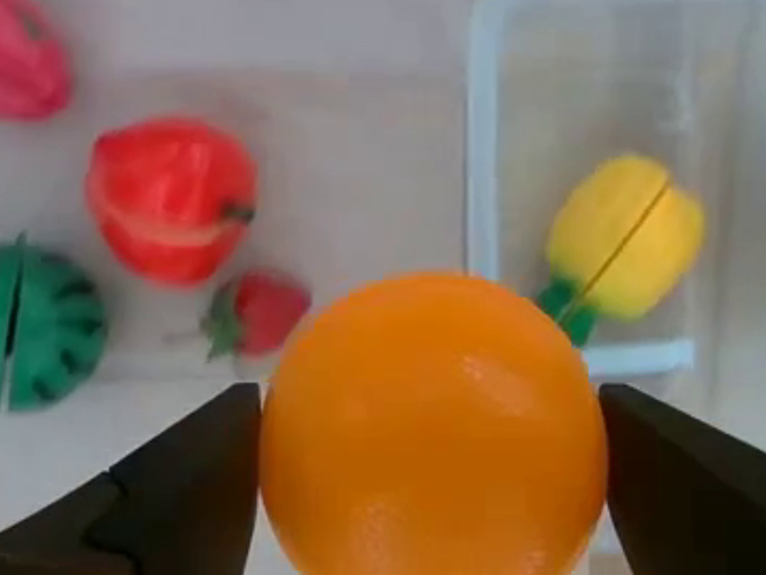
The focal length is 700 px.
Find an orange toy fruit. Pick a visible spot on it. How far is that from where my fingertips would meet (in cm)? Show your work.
Where the fingertips would meet: at (445, 412), depth ≈ 10.9 cm
Orange toy fruit: at (433, 439), depth ≈ 8.8 cm
Forward = object depth − fingertip depth = 8.8 − 10.9 = -2.1 cm
Right of the fingertips ≈ -0.4 cm
Down from the fingertips ≈ 0.0 cm
Distance = √(forward² + right² + down²) = √((-2.1)² + (-0.4)² + 0.0²) = 2.1 cm
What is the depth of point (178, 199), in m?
0.229
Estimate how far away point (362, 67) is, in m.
0.268
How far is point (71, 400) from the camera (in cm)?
28.7
